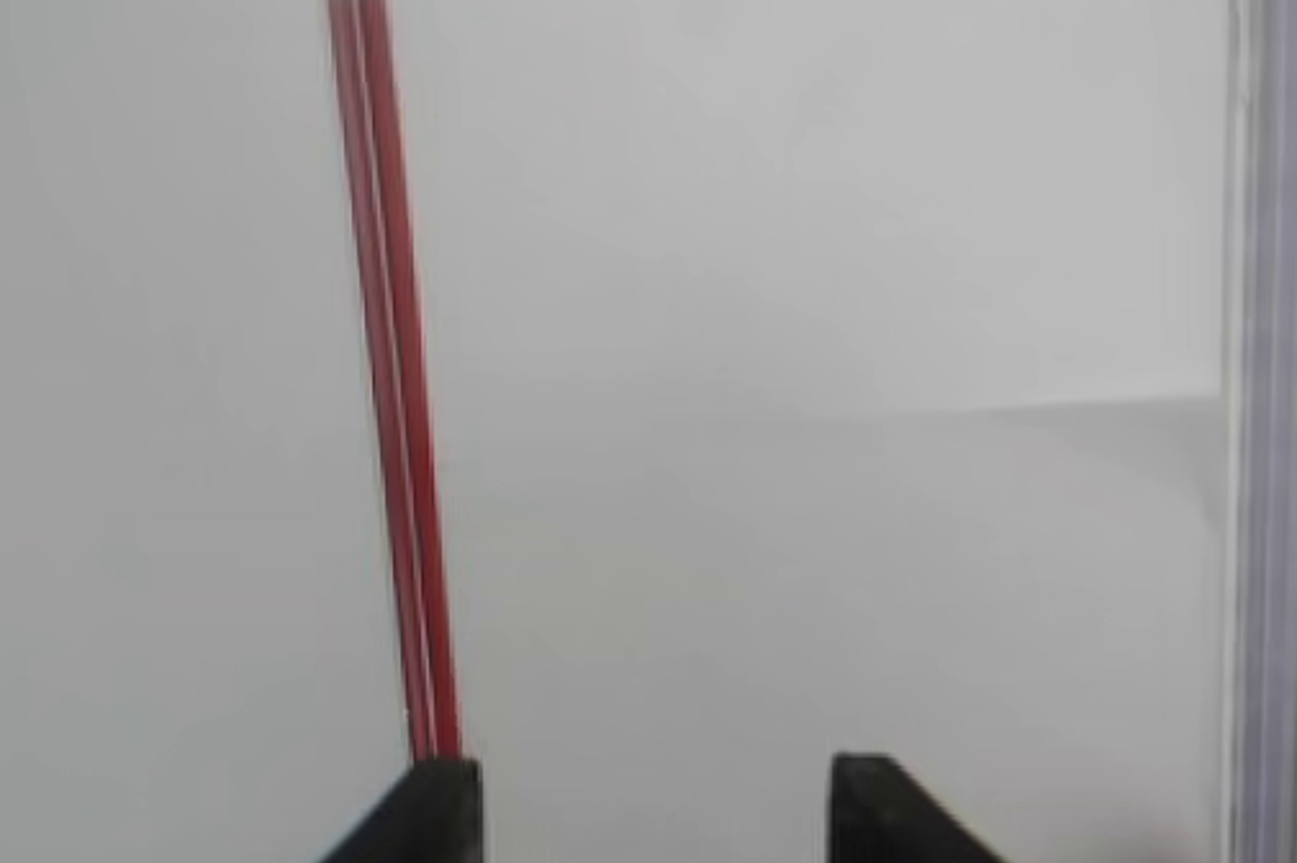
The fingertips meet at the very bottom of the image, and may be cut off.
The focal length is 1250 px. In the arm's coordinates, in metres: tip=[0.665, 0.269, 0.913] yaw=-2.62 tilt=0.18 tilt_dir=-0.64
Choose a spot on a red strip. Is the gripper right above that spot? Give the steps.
Red strip: pixel (363, 44)
Where the gripper would land: (695, 561)
Error right in the picture ≈ -0.063 m
Error up in the picture ≈ 0.097 m
Picture right, in the arm's axes = (cos(yaw), sin(yaw)) = (cos(-2.62), sin(-2.62)) = (-0.867, -0.498)
Picture up, in the arm's axes = (-sin(yaw), cos(yaw)) = (0.498, -0.867)
Move = error right × picture right + error up × picture up = -0.063 × (-0.867, -0.498) + 0.097 × (0.498, -0.867) = (0.103, -0.053) m
New position = tip + move = (0.665, 0.269) + (0.103, -0.053) = (0.768, 0.216) m
Distance to move = √(0.103² + (-0.053)²) = 0.116 m
Lined up (within 0.02 m)? 0.116 ≥ 0.02, so no
